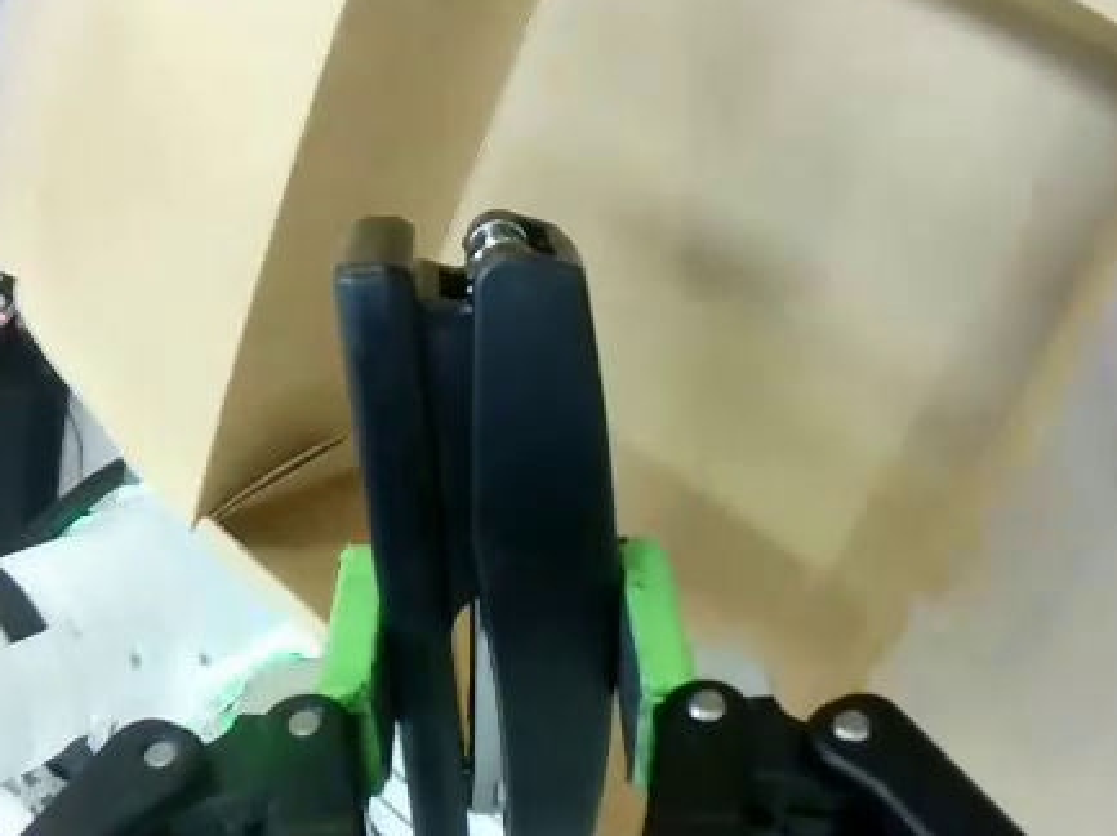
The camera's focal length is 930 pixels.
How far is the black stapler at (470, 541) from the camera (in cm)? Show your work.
True size ≈ 3.3 cm
Endpoints: (375, 554), (612, 522)
Apparent size = sqrt((612 - 375)^2 + (554 - 522)^2) = 239 px
Distance = focal length * true size / apparent size = 930 * 3.3 / 239 = 12.8 cm
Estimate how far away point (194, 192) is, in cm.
26.7
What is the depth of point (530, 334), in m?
0.118
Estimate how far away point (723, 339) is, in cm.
26.4
